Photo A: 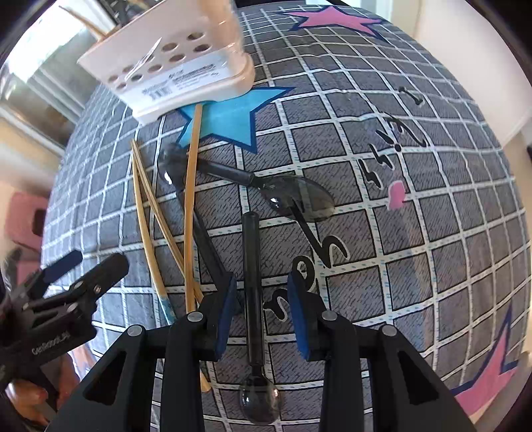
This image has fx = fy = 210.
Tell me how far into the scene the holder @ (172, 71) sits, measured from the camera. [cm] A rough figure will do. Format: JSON {"estimate_cm": 13}
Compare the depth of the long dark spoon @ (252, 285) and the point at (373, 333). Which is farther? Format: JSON {"estimate": "long dark spoon @ (252, 285)"}
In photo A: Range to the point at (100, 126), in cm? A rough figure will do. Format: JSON {"estimate_cm": 24}
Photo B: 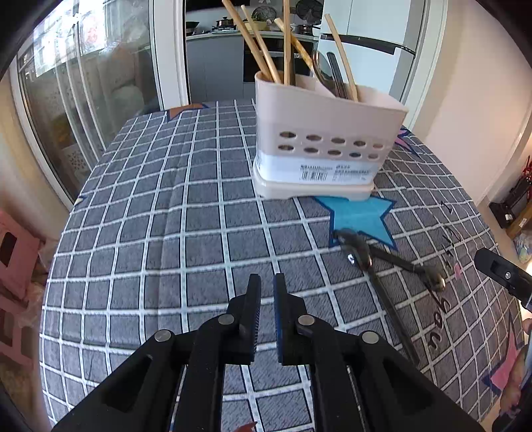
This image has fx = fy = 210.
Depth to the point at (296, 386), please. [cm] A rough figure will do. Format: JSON {"estimate_cm": 12}
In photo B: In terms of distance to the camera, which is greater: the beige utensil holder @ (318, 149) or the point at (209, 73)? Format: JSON {"estimate": "point at (209, 73)"}
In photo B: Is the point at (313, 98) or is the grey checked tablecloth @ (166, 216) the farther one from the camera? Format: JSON {"estimate": "grey checked tablecloth @ (166, 216)"}
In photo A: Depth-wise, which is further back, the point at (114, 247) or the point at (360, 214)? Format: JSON {"estimate": "point at (114, 247)"}
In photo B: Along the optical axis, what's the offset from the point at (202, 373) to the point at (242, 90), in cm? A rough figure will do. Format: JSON {"estimate_cm": 148}
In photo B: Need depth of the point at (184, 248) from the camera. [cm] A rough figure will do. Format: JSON {"estimate_cm": 19}
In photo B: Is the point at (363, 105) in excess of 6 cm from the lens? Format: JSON {"estimate": true}
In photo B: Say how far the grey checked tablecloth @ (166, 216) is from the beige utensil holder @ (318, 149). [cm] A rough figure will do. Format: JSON {"estimate_cm": 18}
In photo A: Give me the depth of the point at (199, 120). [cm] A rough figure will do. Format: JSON {"estimate_cm": 17}
